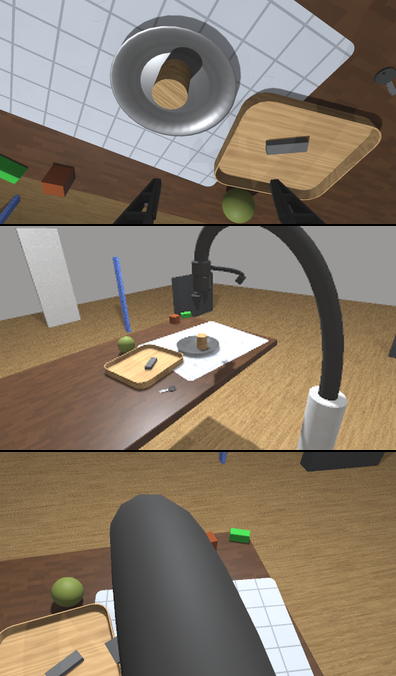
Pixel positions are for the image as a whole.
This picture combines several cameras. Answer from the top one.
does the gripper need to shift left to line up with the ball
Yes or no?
no
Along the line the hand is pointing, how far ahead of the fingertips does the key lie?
about 180 millimetres
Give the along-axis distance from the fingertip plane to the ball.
about 148 millimetres
